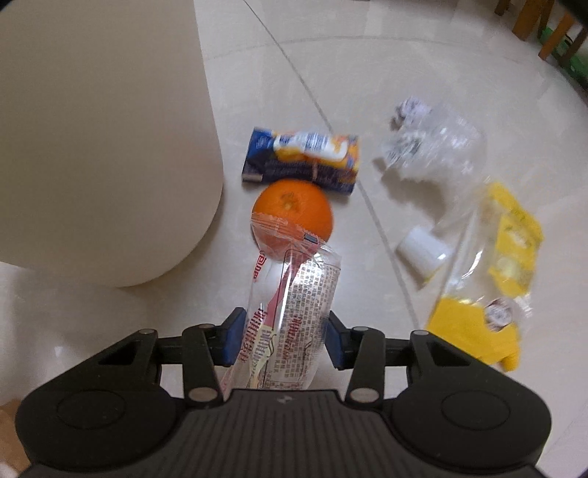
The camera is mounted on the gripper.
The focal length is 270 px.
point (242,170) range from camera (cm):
27.3
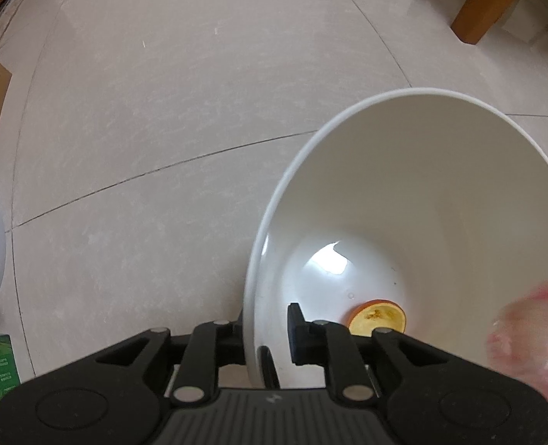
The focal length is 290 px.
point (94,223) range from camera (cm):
34.5
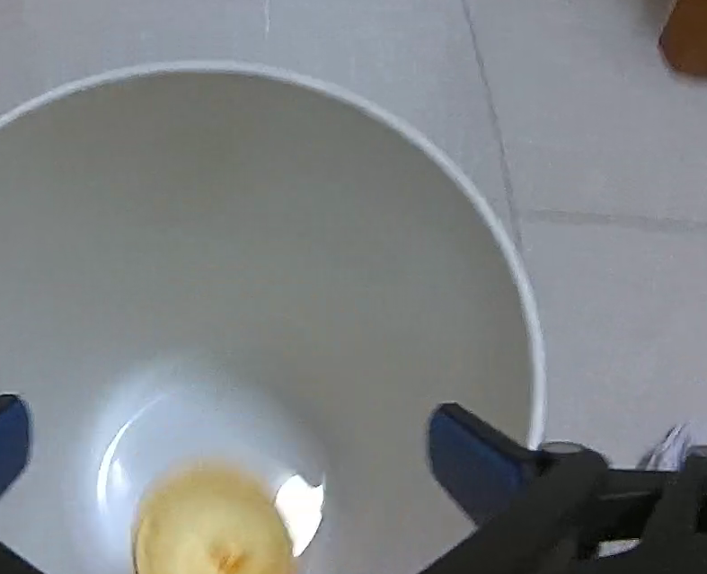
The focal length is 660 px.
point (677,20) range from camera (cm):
69.2
